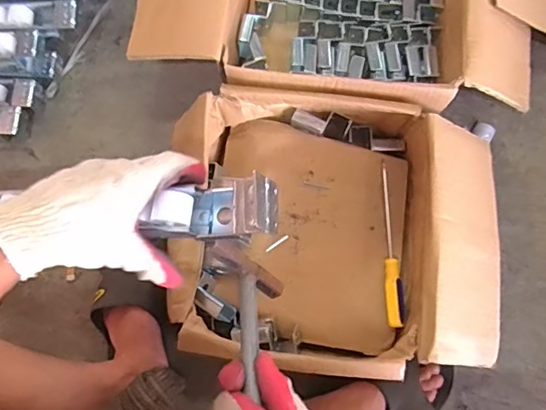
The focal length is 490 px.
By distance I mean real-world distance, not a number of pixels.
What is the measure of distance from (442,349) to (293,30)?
0.54 metres

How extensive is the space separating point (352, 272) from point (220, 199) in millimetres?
267

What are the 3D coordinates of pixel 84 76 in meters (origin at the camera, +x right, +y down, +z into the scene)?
(-0.305, -0.207, 0.784)

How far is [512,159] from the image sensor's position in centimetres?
76.2

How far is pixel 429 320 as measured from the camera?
563 mm

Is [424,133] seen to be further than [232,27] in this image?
No

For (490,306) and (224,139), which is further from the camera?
(224,139)

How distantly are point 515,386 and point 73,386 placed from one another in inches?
22.38

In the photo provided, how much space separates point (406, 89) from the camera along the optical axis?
0.65 metres

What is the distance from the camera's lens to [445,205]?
599mm

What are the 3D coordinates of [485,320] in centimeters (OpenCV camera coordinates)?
(26.3, 14.3, 60.8)

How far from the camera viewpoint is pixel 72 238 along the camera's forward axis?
367 millimetres

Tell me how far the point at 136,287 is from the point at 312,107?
1.111 ft

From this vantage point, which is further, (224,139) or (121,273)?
(224,139)

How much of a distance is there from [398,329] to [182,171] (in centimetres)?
37.2

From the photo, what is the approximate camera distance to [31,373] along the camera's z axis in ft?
1.60

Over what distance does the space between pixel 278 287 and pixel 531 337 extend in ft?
1.36

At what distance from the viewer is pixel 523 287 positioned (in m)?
0.70

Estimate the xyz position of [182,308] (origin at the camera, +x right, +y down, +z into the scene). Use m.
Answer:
(-0.108, 0.124, 0.581)

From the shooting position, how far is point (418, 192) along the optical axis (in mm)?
653

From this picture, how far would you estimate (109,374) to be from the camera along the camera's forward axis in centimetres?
55.0
